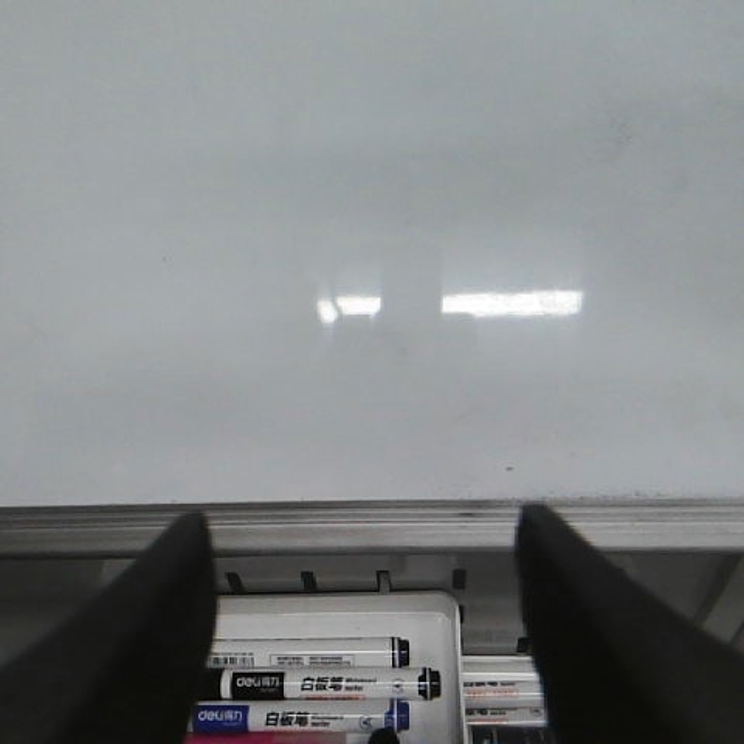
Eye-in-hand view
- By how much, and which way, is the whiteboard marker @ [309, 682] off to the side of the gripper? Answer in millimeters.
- Left 27 mm.
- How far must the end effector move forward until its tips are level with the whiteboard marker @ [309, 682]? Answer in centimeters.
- 20.9 cm.
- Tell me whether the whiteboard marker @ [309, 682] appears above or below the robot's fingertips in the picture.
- Below.
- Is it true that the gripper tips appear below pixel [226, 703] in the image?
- No.
